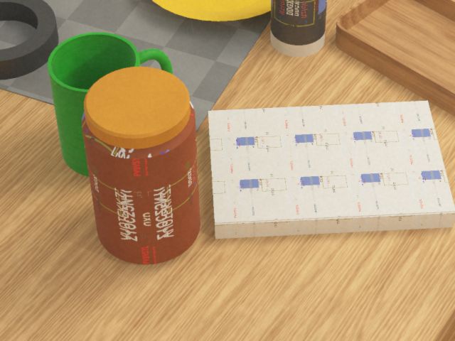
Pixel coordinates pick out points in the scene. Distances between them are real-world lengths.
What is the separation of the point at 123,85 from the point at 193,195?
10.9 cm

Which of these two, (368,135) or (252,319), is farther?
(368,135)

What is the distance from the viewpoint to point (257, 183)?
3.329 feet

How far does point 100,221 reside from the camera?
960mm

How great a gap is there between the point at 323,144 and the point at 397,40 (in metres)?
0.185

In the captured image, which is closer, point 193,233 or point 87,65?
point 193,233

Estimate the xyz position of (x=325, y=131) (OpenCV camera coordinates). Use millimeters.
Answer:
(89, -35, 1059)

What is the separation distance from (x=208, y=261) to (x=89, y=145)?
0.155 metres

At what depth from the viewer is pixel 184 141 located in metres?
0.894

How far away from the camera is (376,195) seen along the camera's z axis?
1.003 meters

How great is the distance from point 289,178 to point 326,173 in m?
0.033

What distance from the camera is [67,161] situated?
41.47 inches

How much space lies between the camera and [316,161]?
1.032 meters

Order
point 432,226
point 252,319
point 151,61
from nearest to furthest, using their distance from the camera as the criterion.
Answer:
point 252,319, point 432,226, point 151,61

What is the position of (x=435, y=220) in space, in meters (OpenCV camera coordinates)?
(0.178, 0.043, 0.995)

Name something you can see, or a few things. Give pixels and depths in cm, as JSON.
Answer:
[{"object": "jar", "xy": [142, 164], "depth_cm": 88.5}]

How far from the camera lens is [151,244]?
95.2 centimetres

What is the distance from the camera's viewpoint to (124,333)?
36.57 inches
